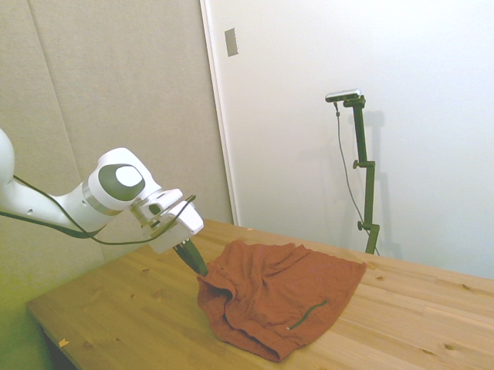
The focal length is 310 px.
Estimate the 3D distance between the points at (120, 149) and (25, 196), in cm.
20.1
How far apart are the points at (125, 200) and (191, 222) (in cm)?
13.7
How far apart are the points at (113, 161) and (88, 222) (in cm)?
13.2
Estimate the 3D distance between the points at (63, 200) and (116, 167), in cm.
12.8
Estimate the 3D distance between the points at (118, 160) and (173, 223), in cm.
17.7
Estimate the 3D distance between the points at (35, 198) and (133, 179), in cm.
17.0
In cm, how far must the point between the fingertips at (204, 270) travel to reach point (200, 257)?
3.6
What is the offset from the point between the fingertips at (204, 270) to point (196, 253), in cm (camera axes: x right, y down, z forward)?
-1.6, -4.3, -1.3
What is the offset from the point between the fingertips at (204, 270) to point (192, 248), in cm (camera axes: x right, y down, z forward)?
-2.4, -5.7, -1.7
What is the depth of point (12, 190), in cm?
49.9
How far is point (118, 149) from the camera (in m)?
0.667
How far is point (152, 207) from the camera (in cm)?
64.8
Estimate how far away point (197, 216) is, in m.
0.653
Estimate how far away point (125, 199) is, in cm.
58.8
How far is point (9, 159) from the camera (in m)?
0.441
